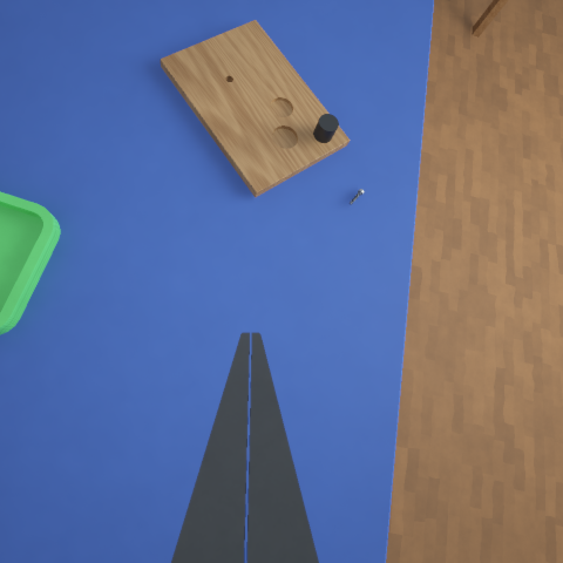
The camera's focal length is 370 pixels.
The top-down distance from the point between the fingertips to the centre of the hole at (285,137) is 0.22 m.
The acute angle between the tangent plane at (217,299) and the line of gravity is 90 degrees.
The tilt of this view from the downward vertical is 19 degrees.
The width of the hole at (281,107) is 0.02 m.
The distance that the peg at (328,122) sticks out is 0.02 m.
